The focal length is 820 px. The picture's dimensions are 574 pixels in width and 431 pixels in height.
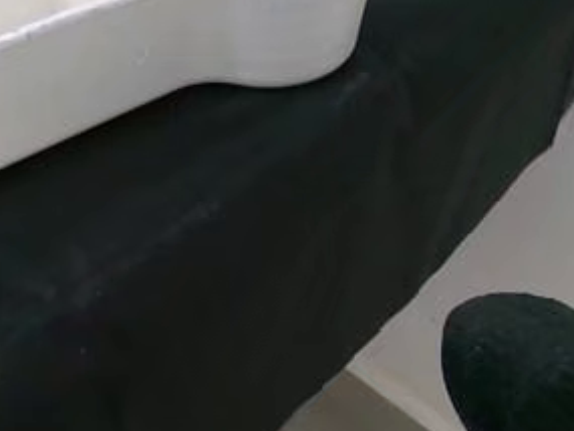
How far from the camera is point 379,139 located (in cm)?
23.1

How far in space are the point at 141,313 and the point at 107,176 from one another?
3.5cm

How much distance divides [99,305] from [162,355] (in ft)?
0.08

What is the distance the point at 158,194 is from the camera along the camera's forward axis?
188mm

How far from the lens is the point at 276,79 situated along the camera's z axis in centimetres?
21.7

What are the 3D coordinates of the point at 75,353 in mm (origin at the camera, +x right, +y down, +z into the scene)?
(-42, 28, 161)

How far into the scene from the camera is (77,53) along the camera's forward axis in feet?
0.59

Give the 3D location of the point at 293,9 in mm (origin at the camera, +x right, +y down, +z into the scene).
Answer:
(1, -51, 205)

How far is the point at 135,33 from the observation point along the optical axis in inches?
7.36

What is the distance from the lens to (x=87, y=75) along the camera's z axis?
0.19 metres

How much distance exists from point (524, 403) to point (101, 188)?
0.402 ft

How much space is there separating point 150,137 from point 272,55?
3.8cm

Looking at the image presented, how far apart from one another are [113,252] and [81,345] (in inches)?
0.88

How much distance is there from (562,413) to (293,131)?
0.445 ft

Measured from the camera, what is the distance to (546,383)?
8.4 cm

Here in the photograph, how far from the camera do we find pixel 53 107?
7.28 inches

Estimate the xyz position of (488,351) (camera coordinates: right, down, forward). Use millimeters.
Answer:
(22, 15, 95)

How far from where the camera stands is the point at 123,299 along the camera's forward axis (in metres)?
0.17
